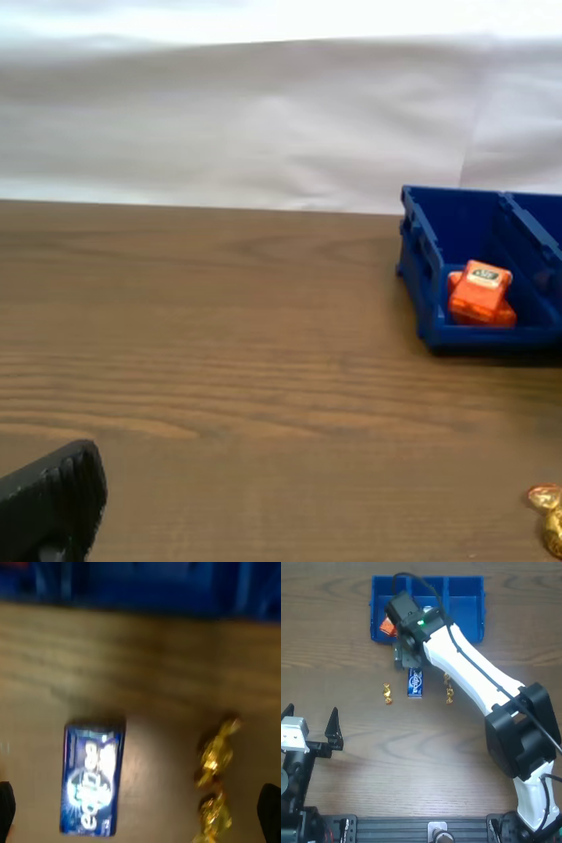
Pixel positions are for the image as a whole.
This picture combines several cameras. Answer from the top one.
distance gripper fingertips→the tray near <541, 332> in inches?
approx. 12.6 in
